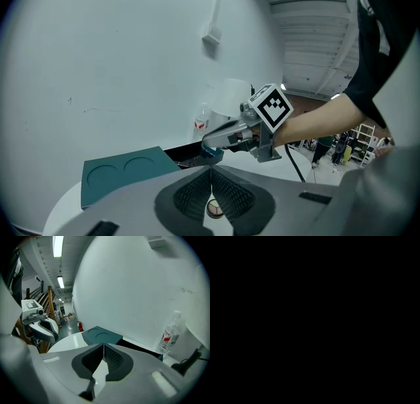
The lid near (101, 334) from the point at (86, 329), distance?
Approx. 124.7cm
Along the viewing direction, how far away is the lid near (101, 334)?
Approx. 29.9cm
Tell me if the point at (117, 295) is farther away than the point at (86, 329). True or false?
False
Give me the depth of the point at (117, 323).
Approx. 38.1cm
